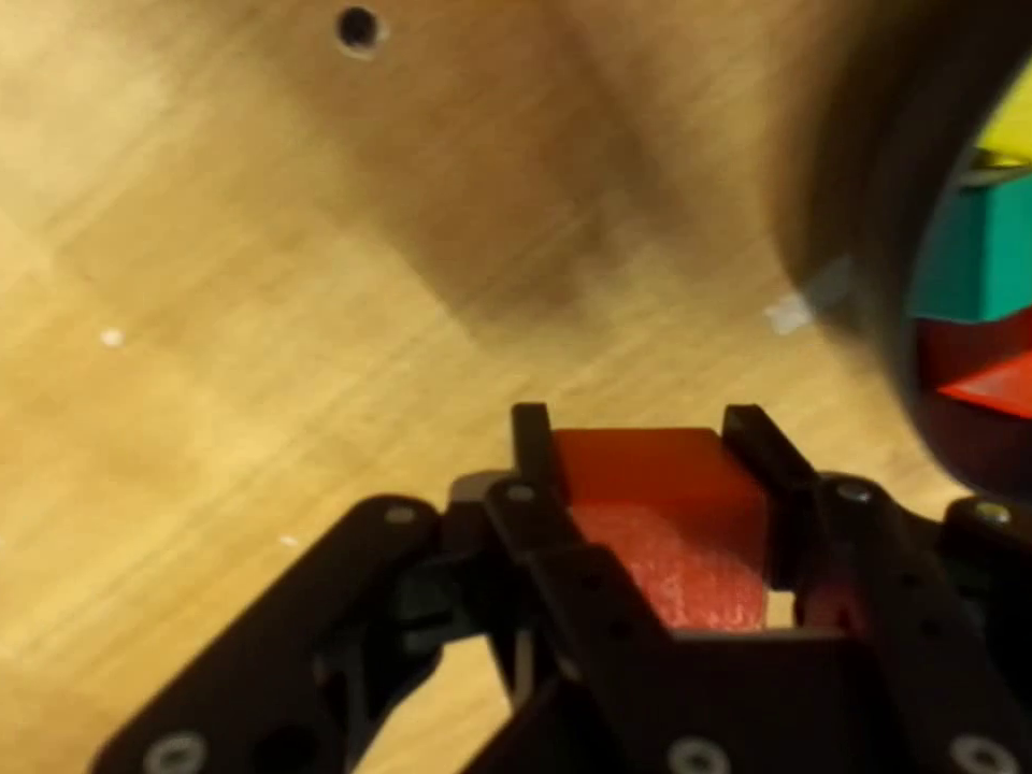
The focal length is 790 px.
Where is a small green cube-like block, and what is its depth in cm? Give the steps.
Pixel: (989, 256)
Edges: (978, 322), (987, 185)
Size in pixels = √((987 − 978)² + (322 − 185)²) = 137 px
Actual size ≈ 3.2 cm
Distance = focal length × actual size ÷ size in pixels = 790 × 3.2 ÷ 137 = 18.5 cm
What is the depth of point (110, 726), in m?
0.295
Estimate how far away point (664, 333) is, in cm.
24.2
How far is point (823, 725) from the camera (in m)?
0.082
